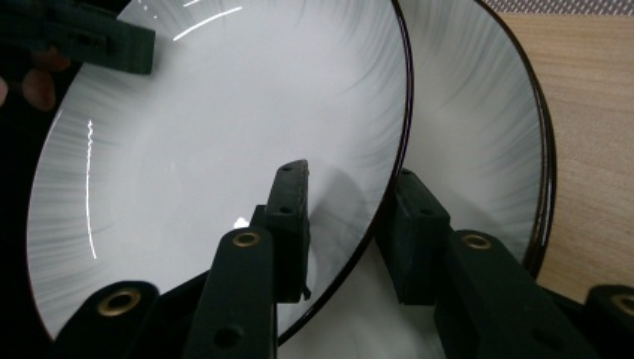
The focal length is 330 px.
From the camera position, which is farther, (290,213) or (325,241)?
(325,241)

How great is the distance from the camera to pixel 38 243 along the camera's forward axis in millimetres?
170

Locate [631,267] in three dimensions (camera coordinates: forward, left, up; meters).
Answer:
(0.087, -0.085, -0.023)

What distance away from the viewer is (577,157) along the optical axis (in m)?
0.102

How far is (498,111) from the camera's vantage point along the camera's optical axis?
0.115 meters

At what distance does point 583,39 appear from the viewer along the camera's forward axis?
113 millimetres

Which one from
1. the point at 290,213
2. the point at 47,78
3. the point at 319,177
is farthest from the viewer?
the point at 47,78

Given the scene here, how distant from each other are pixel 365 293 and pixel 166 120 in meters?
0.152

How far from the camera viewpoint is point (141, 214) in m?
0.179

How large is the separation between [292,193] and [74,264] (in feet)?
0.493

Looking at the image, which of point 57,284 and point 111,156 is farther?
point 111,156

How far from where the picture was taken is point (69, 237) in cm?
17.3

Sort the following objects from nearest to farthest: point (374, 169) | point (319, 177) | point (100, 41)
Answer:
point (374, 169)
point (319, 177)
point (100, 41)

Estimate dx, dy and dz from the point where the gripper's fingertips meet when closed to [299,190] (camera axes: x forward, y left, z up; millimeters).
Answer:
(-27, 13, 4)

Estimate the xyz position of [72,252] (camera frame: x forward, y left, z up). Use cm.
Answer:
(17.0, 12.8, -3.8)

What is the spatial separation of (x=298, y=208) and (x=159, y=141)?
0.145m

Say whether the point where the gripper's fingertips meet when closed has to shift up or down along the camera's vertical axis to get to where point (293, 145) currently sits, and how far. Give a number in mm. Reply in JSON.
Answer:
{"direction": "up", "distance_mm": 22}

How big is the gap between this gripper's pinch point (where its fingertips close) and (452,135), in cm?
5.0

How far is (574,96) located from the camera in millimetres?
109

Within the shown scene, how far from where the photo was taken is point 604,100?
104 mm

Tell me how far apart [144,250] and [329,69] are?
131 millimetres

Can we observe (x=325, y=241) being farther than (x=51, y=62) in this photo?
No

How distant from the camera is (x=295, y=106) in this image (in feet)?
0.510

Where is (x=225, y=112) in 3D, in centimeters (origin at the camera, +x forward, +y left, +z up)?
(17.6, 4.9, 3.6)

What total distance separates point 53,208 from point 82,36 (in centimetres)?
9.4

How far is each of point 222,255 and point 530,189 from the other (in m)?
0.094

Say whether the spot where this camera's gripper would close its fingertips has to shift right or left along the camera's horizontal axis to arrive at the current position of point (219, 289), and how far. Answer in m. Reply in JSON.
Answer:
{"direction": "left", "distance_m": 0.026}
